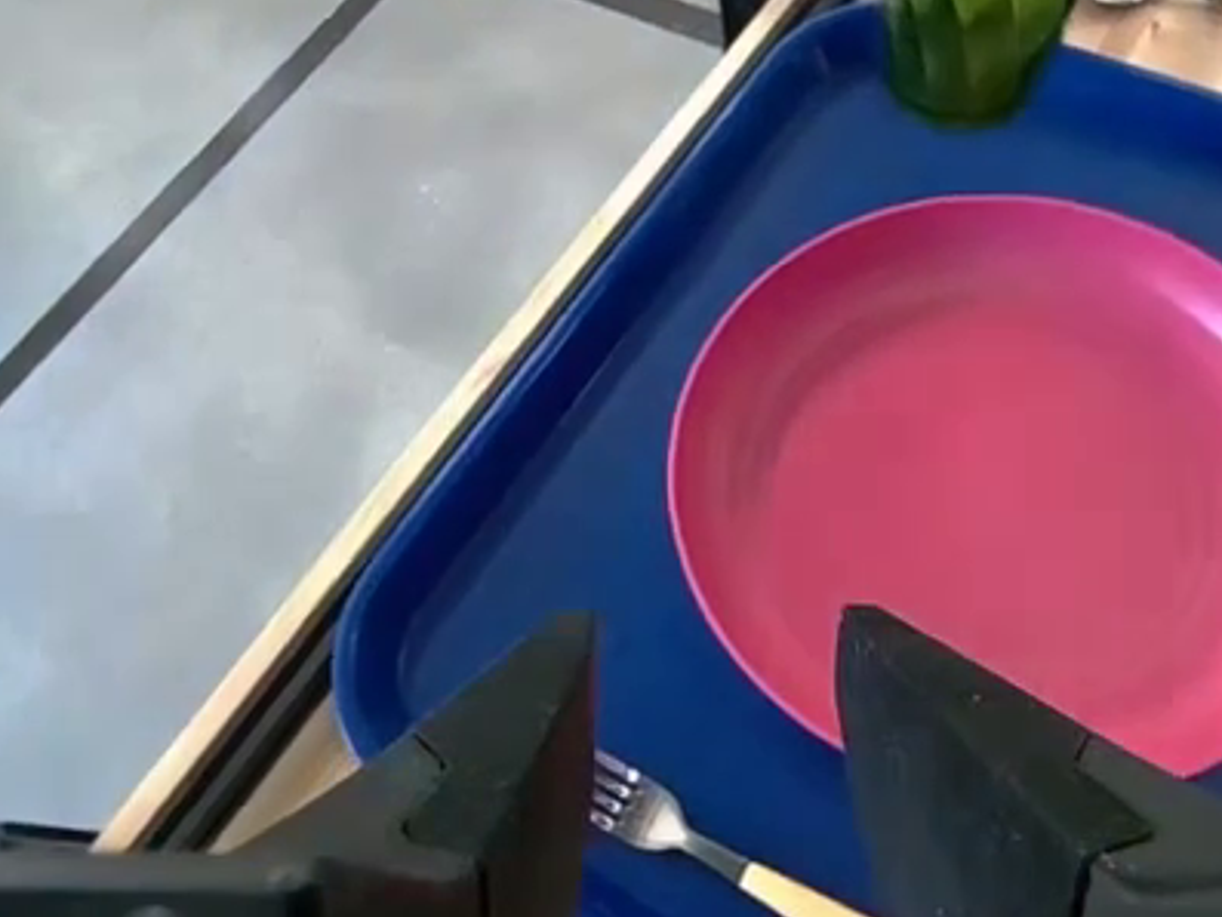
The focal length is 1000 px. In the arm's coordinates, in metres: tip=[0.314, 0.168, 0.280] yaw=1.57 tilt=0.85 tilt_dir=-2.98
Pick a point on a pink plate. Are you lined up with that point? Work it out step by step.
Pink plate: pixel (1017, 438)
Going straight down, the gripper lands at: (815, 901)
Gap right in the picture ≈ 0.098 m
Gap up in the picture ≈ 0.176 m
Picture right, in the arm's axes = (cos(yaw), sin(yaw)) = (cos(1.57), sin(1.57)) = (0.001, 1.000)
Picture up, in the arm's axes = (-sin(yaw), cos(yaw)) = (-1.000, 0.001)
Move = gap right × picture right + gap up × picture up = 0.098 × (0.001, 1.000) + 0.176 × (-1.000, 0.001) = (-0.176, 0.098) m
Target = tip + move = (0.314, 0.168) + (-0.176, 0.098) = (0.138, 0.266) m
Length of the move = √((-0.176)² + 0.098²) = 0.201 m
Lined up (within 0.02 m)? 0.201 ≥ 0.02, so no
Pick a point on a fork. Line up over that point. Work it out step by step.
Fork: pixel (635, 807)
Going straight down, the gripper lands at: (815, 901)
Gap right in the picture ≈ -0.065 m
Gap up in the picture ≈ 0.036 m
Picture right, in the arm's axes = (cos(yaw), sin(yaw)) = (cos(1.57), sin(1.57)) = (0.001, 1.000)
Picture up, in the arm's axes = (-sin(yaw), cos(yaw)) = (-1.000, 0.001)
Move = gap right × picture right + gap up × picture up = -0.065 × (0.001, 1.000) + 0.036 × (-1.000, 0.001) = (-0.036, -0.065) m
Target = tip + move = (0.314, 0.168) + (-0.036, -0.065) = (0.278, 0.103) m
Length of the move = √((-0.036)² + (-0.065)²) = 0.074 m
Lined up already (within 0.02 m)? 0.074 ≥ 0.02, so no
